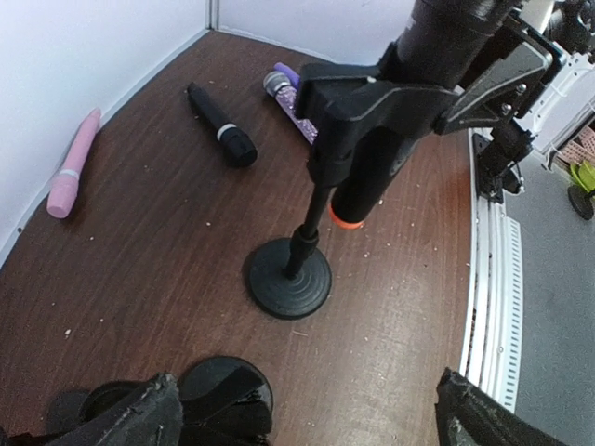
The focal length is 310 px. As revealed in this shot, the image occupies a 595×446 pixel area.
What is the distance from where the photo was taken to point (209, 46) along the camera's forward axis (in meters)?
0.64

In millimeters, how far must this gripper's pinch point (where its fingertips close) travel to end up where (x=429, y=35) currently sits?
160

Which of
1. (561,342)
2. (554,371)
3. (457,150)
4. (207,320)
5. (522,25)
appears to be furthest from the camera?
(457,150)

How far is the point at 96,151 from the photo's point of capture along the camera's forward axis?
0.45 m

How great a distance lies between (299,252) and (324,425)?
0.21m

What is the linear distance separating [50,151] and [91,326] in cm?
31.2

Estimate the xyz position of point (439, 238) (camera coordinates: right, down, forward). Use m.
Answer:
(0.223, 0.010, 0.491)

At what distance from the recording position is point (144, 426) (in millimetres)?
70

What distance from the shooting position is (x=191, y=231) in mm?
417

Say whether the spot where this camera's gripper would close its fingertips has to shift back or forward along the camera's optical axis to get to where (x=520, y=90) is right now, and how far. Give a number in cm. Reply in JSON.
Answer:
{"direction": "forward", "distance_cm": 4.5}

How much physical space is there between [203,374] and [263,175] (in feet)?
1.00

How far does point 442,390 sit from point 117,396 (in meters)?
0.14

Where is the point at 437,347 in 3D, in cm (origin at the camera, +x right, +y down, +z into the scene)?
(18.8, 16.5, 40.1)

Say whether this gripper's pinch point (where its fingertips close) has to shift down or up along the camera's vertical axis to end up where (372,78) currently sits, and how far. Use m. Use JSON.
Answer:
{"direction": "up", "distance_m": 0.135}

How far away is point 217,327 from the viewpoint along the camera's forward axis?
1.196ft

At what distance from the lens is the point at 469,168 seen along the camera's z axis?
1.947ft

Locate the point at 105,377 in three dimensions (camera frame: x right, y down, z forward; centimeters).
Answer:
(-24.7, 17.9, 30.4)

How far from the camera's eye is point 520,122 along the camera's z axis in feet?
1.55

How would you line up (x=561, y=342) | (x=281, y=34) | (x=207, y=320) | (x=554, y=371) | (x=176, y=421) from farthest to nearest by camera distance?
(x=281, y=34) > (x=561, y=342) > (x=554, y=371) > (x=207, y=320) > (x=176, y=421)

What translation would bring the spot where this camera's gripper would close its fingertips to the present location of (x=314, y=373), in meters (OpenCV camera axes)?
(0.010, 0.121, 0.266)

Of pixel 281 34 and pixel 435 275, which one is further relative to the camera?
pixel 281 34

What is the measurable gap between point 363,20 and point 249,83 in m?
0.33

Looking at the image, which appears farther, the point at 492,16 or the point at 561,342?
the point at 561,342

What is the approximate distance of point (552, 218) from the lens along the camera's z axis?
0.58 meters

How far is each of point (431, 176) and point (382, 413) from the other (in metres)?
0.42

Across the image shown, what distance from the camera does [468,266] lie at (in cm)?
47.5
